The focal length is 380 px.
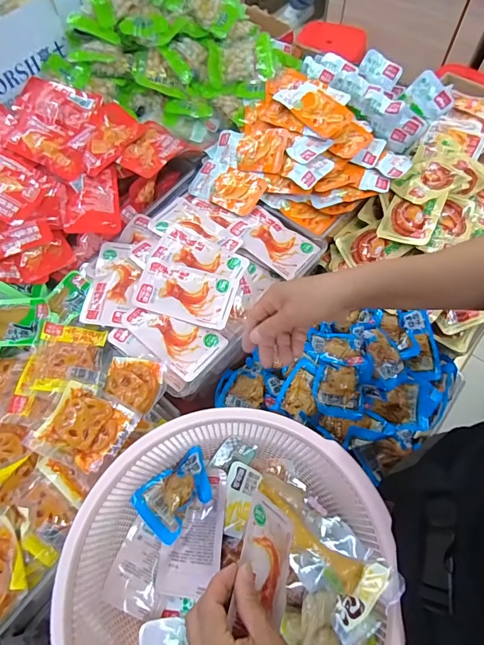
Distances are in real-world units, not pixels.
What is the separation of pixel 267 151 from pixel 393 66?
259 millimetres

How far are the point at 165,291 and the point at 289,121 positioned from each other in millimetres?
325

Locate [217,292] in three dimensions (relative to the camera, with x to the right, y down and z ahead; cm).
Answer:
(-3.2, -4.0, 50.5)

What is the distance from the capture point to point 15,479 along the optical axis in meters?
0.43

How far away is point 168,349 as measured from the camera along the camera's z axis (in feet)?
1.58

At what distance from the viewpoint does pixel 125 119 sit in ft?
1.88

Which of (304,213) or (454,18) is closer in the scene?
(304,213)

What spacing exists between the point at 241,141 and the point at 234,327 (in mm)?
304

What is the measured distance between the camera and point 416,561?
33.0cm

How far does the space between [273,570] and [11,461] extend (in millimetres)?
296

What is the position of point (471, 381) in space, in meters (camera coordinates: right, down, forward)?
(0.855, 0.221, 1.432)

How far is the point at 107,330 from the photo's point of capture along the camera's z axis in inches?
19.57

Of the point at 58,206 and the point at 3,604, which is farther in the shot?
the point at 58,206

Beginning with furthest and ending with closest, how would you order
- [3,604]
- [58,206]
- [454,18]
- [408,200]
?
[454,18], [408,200], [58,206], [3,604]

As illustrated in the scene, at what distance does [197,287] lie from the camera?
0.51 meters

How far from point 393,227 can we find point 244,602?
1.671 feet

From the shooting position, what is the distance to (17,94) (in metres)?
0.58

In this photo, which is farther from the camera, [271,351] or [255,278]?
[255,278]

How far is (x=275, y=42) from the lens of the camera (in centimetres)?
66.1

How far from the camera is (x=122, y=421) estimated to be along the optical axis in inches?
17.29

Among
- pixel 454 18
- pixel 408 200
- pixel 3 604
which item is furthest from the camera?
pixel 454 18

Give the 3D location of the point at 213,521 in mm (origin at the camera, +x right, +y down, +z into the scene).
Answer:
(-32, 224, 435)

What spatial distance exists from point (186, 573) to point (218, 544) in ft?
0.14
